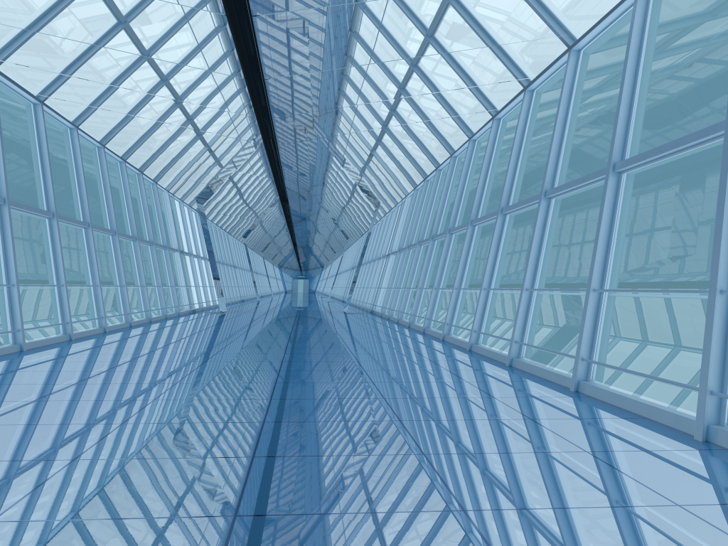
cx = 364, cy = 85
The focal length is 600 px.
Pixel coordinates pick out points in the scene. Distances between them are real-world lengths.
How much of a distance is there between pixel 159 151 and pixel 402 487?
43.1ft

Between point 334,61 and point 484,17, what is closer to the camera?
point 484,17

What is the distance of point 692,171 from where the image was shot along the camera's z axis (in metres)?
38.8

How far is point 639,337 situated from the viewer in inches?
1238

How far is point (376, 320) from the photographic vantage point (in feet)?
59.1

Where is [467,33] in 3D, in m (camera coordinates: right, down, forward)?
(1.34, -0.67, 7.80)

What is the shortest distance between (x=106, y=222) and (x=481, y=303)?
24.6 metres

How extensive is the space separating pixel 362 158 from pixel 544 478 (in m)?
11.7

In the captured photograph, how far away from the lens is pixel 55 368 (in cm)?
717

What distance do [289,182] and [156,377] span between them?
9.54 meters

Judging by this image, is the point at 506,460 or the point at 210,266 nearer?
the point at 506,460

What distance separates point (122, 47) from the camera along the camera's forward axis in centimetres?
778

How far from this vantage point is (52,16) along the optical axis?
285 inches

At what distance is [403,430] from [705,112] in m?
44.1

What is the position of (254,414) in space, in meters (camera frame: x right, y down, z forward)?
(-0.85, 2.56, 4.67)

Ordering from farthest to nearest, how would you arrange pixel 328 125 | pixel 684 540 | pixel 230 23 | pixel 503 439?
pixel 328 125
pixel 230 23
pixel 503 439
pixel 684 540

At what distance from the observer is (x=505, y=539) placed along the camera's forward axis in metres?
2.38

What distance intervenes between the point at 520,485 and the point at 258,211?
2155 centimetres

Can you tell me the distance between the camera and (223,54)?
23.7 ft

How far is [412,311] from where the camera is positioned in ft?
50.6

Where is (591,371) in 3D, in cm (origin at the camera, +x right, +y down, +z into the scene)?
(222, 279, 588)

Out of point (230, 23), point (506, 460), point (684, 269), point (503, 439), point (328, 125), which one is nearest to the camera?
point (506, 460)

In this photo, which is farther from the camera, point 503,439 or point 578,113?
point 578,113
